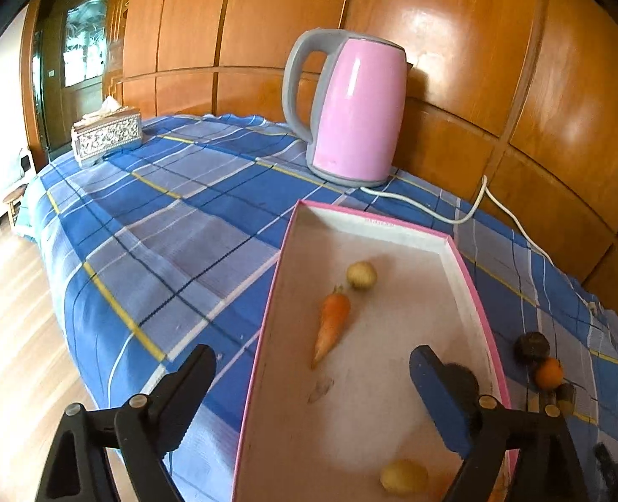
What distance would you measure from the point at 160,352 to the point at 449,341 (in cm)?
24.1

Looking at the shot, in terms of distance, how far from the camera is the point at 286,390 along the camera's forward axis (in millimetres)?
153

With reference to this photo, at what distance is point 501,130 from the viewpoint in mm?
364

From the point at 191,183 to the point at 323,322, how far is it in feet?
0.964

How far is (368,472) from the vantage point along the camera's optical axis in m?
0.113

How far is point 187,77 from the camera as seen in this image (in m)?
0.664

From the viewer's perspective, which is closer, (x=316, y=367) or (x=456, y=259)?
(x=316, y=367)

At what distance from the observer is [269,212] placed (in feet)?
1.028

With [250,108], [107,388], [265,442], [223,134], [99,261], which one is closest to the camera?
[265,442]

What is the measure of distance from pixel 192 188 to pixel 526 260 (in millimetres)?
572

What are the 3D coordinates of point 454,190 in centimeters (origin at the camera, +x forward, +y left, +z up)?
(48.1, -30.9, 13.5)

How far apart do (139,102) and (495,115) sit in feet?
4.204

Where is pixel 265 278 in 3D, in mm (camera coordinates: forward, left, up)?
(227, 39, -24)

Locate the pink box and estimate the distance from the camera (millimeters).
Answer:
(268, 317), 169 millimeters

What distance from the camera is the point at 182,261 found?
0.228 meters

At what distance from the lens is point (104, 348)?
155 mm

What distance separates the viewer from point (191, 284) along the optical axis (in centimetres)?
20.8
